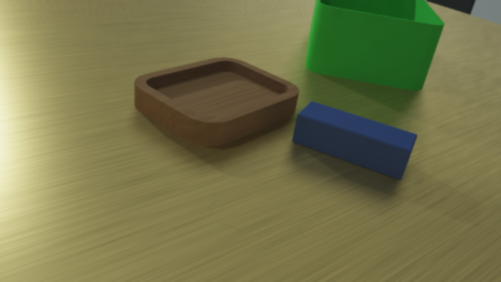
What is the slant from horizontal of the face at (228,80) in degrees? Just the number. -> 0
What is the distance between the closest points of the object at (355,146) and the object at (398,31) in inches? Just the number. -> 4
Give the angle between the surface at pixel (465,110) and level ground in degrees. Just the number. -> 0
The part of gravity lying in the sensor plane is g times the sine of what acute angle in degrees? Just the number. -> 61
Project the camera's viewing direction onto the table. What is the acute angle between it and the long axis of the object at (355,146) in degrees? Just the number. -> 68
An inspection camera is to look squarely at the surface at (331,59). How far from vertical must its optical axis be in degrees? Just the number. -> 90
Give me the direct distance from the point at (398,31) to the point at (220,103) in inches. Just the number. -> 6
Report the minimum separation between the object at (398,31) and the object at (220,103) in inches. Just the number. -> 3
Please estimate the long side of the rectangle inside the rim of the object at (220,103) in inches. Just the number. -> 3
